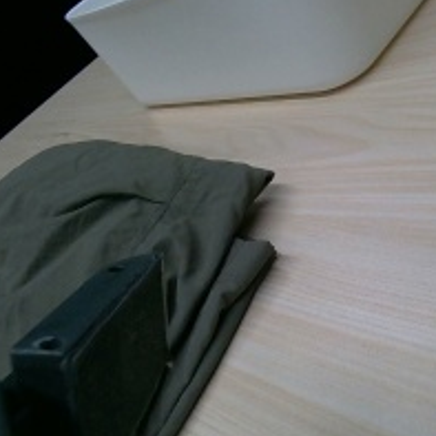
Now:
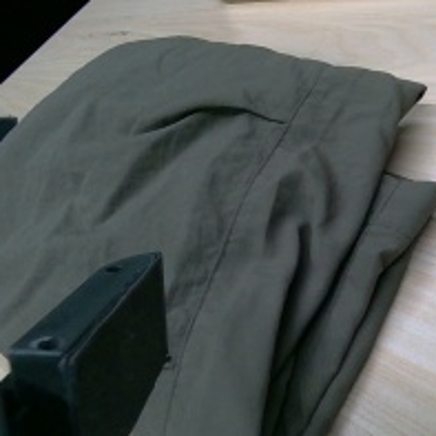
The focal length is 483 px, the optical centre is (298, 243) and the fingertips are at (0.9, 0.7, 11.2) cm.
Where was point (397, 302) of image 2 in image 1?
[240, 330]
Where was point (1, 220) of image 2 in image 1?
out of view
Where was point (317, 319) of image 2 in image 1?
[181, 345]
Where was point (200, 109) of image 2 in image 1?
[102, 196]
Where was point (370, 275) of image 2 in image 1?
[215, 310]
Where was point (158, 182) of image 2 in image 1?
[66, 253]
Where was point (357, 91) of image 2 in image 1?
[219, 178]
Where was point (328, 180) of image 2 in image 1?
[192, 244]
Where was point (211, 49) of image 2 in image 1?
[118, 150]
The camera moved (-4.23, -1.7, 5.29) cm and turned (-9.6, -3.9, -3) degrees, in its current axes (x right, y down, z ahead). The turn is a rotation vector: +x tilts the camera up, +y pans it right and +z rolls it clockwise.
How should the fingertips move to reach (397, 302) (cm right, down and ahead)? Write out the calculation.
In image 1: (240, 330)
Lens distortion: small
Without the rotation = (240, 330) rotated by (9.6, 3.9, 3) degrees = (272, 246)
Shift in x = 272 - 397 = -125 px
Pixels from centre = 272 - 298 = -26 px
Depth = (focal length · move right - pixels from centre · move ahead) / shift = (483 · (-4.23) - (-26) · 5.29) / (-125) = (-2043.09 - (-137.54)) / (-125) = -1905.55 / (-125) = 15.2 cm
Right of the camera = (x - centre x) · depth / focal length = (397 - 298) · 15.2 / 483 = 3.1 cm
Down from the camera = (y - centre y) · depth / focal length = (302 - 243) · 15.2 / 483 = 1.9 cm
Offset = (right, down, depth) - fingertips = (3.1, 1.9, 15.2) - (0.9, 0.7, 11.2) = (2.2, 1.2, 4.0) cm
Between the fingers? no
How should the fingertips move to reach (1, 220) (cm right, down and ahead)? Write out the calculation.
In image 1: out of view, so can't triangulate
Depth ≈ 23.4 cm
Right of the camera = (x - centre x) · depth / focal length = (1 - 298) · 23.4 / 483 = -14.4 cm
Down from the camera = (y - centre y) · depth / focal length = (220 - 243) · 23.4 / 483 = -1.1 cm
Offset = (right, down, depth) - fingertips = (-14.4, -1.1, 23.4) - (0.9, 0.7, 11.2) = (-15.3, -1.8, 12.2) cm
Between the fingers? no
